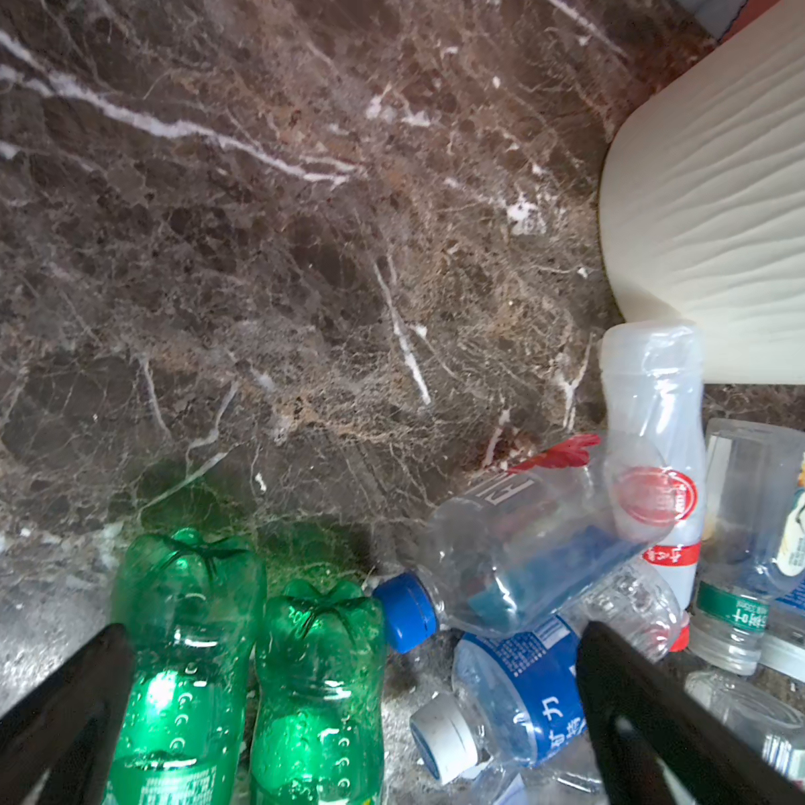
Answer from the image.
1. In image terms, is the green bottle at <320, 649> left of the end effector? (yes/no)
yes
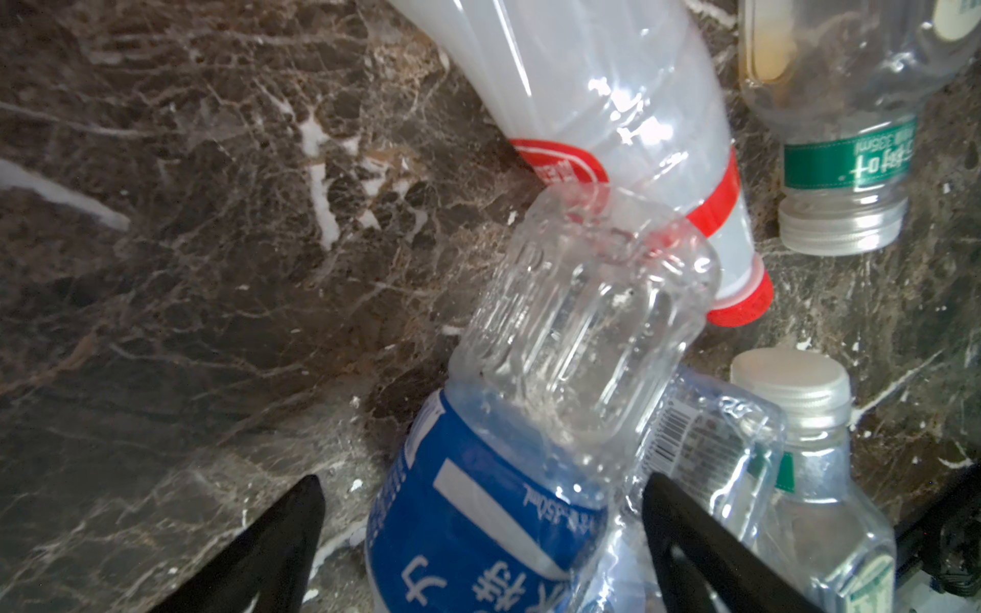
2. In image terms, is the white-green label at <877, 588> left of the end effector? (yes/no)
no
